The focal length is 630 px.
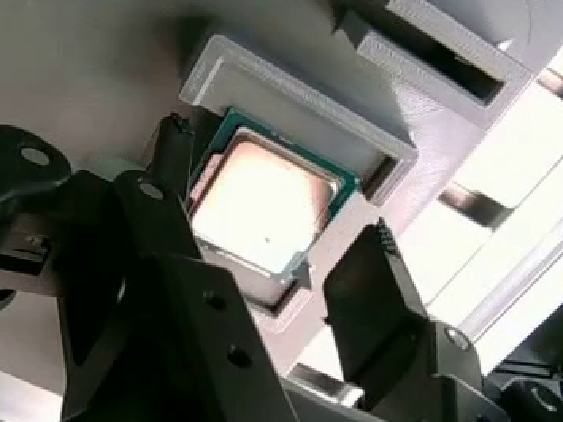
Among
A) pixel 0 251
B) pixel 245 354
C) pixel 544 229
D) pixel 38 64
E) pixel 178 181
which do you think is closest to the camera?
pixel 245 354

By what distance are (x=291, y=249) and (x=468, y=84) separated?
0.194 feet

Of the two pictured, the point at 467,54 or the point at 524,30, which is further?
the point at 524,30

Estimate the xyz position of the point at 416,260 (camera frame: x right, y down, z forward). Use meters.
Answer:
(0.040, 0.015, 0.193)

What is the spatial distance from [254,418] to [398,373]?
56 mm

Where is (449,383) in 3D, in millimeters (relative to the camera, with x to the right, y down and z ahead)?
(27, 28, 103)

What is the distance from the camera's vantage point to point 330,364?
211 millimetres

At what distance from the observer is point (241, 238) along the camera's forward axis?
0.16m

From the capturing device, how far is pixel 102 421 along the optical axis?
71 millimetres

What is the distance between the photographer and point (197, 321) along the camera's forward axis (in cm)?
8.1

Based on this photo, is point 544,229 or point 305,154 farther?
point 544,229

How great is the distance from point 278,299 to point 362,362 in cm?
4.8

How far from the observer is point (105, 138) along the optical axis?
0.16 meters

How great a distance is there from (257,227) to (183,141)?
34 mm

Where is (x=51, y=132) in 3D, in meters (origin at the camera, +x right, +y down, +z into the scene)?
(-0.060, -0.020, 0.160)

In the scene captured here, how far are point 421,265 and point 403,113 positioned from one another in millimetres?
53

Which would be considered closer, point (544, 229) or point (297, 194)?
point (297, 194)

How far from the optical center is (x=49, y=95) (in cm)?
15.5

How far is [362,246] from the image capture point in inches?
6.02

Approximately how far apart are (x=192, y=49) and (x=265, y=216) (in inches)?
1.75

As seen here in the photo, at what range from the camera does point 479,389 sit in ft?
0.37

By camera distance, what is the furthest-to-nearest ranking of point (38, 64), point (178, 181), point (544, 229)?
point (544, 229) → point (38, 64) → point (178, 181)

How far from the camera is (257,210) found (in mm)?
159
